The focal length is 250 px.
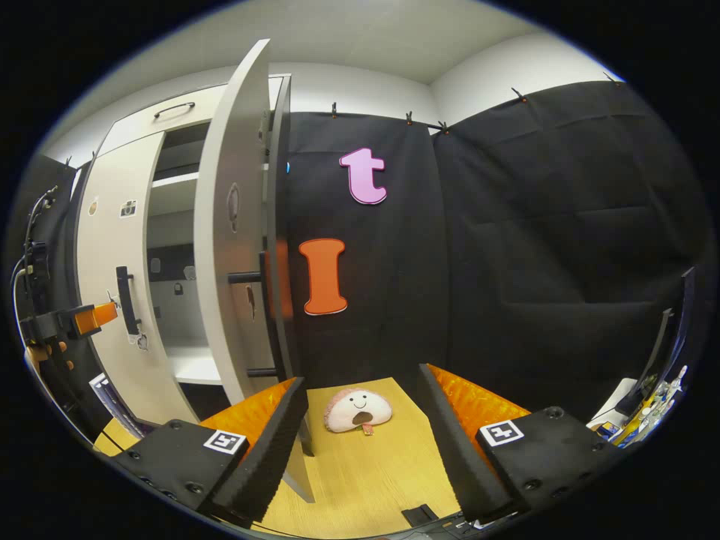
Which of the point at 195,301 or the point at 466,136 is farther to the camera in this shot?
the point at 466,136

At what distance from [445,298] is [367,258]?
0.169 meters

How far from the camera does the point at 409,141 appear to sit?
0.396 m

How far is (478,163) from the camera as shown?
34.4 cm

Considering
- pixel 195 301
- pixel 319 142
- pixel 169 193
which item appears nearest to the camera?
pixel 169 193

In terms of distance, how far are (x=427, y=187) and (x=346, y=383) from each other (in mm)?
426

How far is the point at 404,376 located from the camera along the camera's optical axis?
1.339 feet

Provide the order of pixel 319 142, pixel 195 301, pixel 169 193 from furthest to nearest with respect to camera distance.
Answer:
pixel 319 142, pixel 195 301, pixel 169 193

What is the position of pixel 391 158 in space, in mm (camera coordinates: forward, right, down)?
(386, 57, -226)

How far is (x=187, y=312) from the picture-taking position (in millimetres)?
235

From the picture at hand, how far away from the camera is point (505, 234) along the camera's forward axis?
322mm

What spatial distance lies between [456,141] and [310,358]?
1.705ft

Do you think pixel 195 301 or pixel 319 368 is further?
pixel 319 368

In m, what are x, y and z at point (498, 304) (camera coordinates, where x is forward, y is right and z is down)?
(0.338, 0.222, 0.061)

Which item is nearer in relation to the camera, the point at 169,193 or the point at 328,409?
the point at 169,193

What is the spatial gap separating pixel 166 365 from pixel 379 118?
1.732ft

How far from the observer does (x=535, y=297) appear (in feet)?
0.928

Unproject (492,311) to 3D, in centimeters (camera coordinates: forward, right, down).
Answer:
(34.7, 21.7, 7.6)

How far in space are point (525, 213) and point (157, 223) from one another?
49.4 centimetres

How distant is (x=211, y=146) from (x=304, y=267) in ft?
1.001

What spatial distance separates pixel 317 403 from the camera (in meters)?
0.313

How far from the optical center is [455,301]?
0.412 meters

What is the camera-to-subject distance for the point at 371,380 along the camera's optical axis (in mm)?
394
